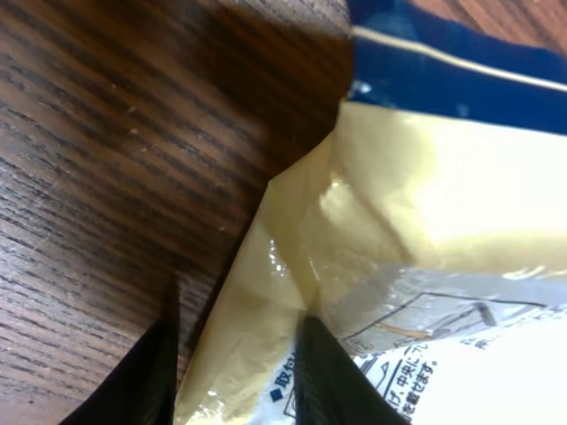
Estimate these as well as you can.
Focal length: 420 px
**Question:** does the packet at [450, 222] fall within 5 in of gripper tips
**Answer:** Yes

